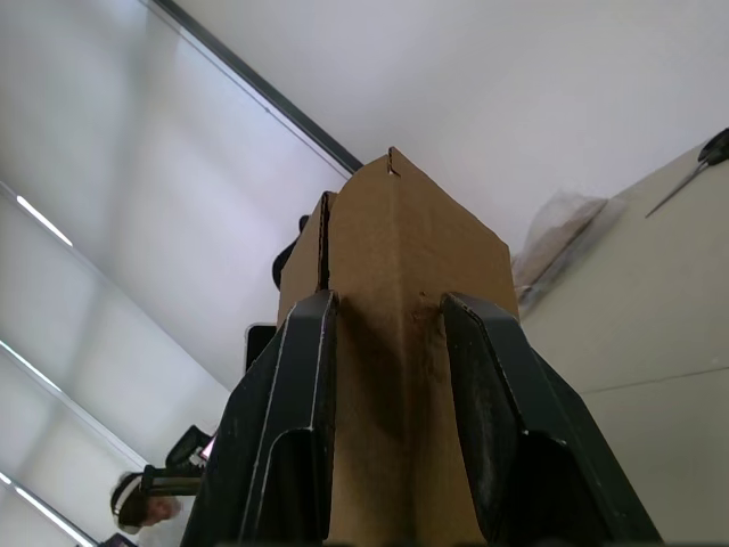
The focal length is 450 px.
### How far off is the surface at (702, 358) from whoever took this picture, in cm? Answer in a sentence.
The surface at (702, 358) appears at a camera distance of 31.5 cm.

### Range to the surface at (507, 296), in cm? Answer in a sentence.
The estimated depth of the surface at (507, 296) from the camera is 15.1 cm.

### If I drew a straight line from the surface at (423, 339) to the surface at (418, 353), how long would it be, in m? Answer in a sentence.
The surface at (423, 339) and the surface at (418, 353) are 0.005 m apart.

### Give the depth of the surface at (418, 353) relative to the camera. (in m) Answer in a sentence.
The surface at (418, 353) appears at a camera distance of 0.094 m.

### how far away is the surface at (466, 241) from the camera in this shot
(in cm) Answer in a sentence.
The estimated depth of the surface at (466, 241) from the camera is 13.9 cm.

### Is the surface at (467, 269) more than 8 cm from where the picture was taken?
Yes

